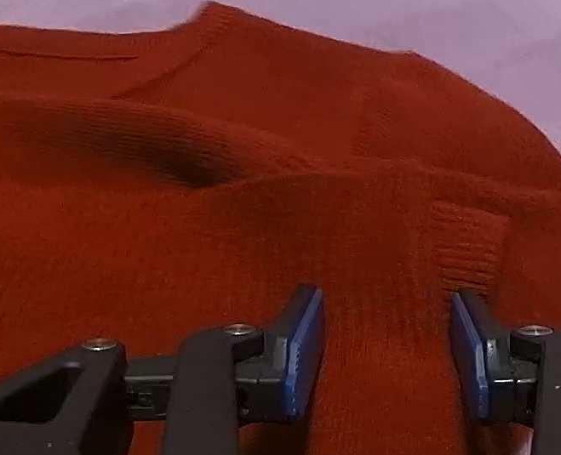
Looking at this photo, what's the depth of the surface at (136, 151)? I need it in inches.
8.3 inches
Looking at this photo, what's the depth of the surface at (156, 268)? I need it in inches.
6.6 inches
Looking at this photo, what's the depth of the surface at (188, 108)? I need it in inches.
9.7 inches
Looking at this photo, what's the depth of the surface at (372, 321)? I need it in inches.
5.6 inches
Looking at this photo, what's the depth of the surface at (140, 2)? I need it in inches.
12.6 inches
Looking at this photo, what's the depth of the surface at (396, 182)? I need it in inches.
6.6 inches
